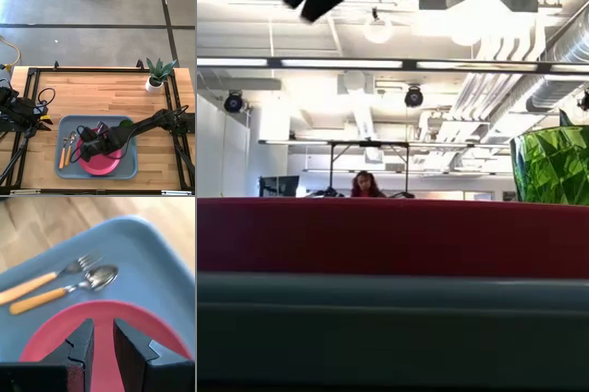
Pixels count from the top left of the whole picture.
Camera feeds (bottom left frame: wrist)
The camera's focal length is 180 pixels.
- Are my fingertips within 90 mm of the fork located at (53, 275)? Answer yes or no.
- No.
